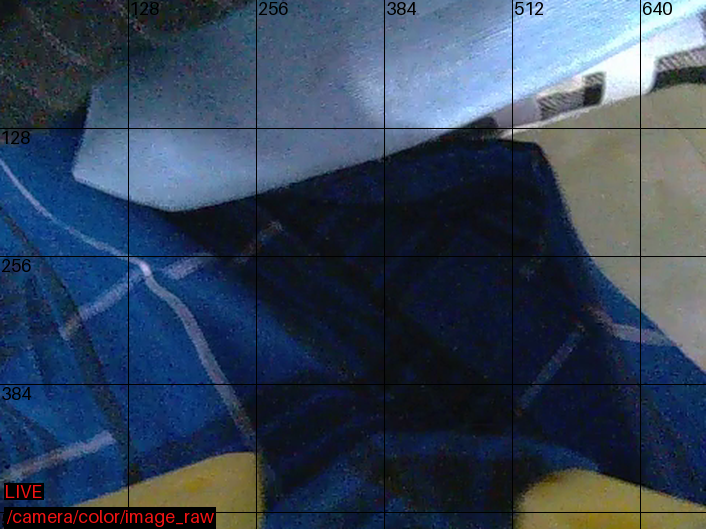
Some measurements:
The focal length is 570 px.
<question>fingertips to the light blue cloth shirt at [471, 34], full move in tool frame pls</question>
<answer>right by 1.6 cm / up by 6.6 cm / forward by 3.0 cm</answer>
